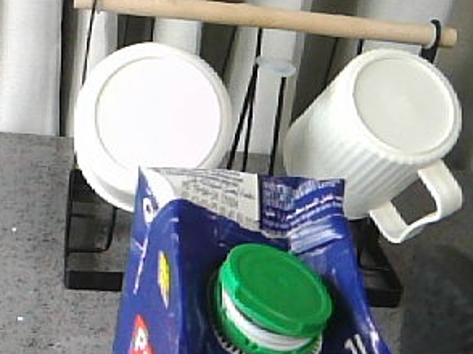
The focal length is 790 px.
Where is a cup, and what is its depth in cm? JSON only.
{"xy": [380, 129], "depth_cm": 45.0}
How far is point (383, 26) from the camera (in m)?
0.51
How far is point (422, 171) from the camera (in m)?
0.45
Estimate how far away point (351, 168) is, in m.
0.46
